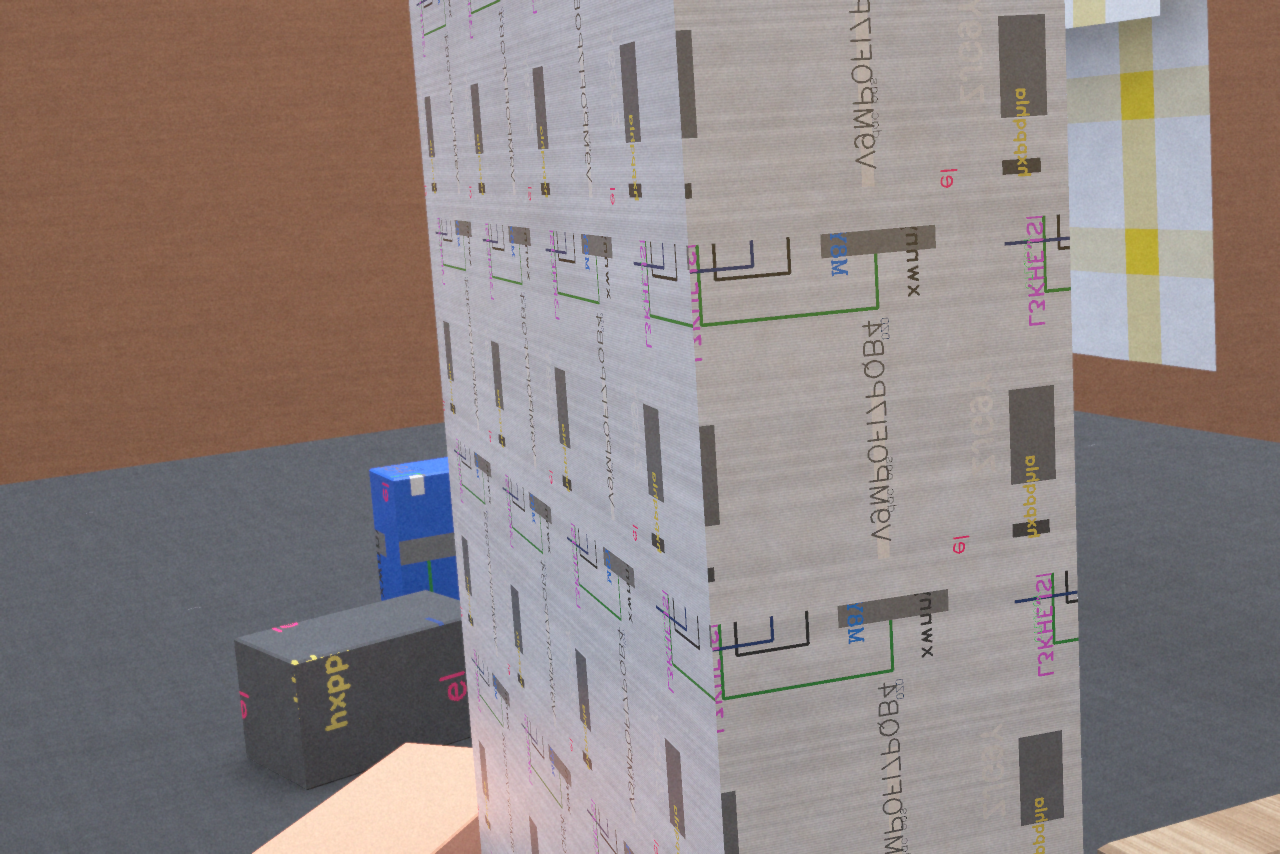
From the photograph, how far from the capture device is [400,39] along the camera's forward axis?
11.223 feet

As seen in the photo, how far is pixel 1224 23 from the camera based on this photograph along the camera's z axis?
3692 mm

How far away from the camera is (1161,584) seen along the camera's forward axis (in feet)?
2.321

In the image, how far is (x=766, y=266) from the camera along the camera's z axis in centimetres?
22.3

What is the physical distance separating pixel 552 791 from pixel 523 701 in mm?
24

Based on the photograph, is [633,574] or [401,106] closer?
[633,574]

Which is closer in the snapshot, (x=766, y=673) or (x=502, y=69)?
(x=766, y=673)

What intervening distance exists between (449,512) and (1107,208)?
301 mm

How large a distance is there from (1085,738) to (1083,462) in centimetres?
45.3

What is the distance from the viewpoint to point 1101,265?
53.7 centimetres

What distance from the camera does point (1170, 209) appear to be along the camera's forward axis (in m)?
0.505

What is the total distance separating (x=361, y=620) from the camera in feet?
1.879

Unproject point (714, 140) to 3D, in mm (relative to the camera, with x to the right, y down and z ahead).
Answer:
(10, -38, 218)

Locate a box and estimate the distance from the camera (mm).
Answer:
[353,687], 544 mm

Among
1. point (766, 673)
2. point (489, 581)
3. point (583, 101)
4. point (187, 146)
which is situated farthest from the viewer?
point (187, 146)

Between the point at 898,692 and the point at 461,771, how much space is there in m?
0.260

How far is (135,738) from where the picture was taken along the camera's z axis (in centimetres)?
59.8

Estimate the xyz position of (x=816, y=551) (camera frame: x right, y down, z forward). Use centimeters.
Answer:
(2.4, 1.7, 23.1)
